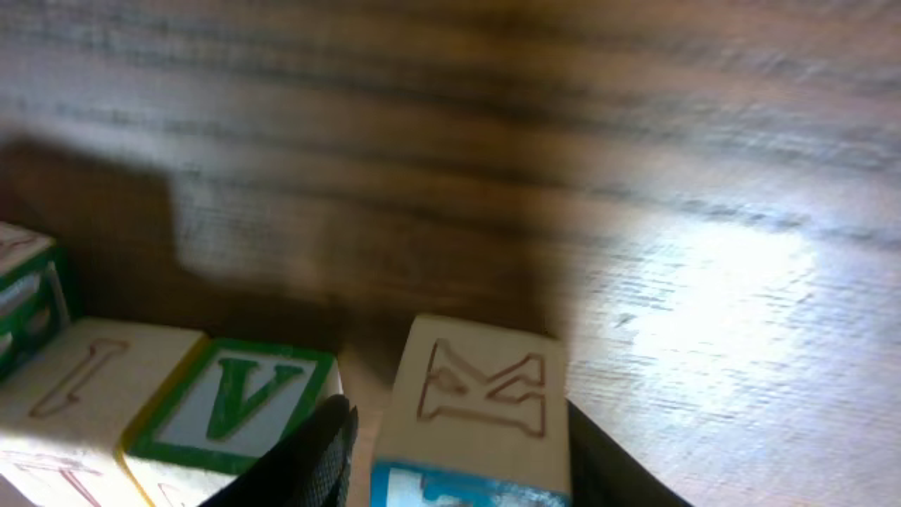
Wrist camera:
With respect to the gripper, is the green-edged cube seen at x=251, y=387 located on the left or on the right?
left
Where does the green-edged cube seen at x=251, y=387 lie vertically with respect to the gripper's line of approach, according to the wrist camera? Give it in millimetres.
up: 8
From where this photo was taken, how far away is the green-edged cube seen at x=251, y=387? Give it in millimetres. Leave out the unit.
91
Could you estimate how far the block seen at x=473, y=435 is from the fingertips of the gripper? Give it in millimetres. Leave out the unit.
28
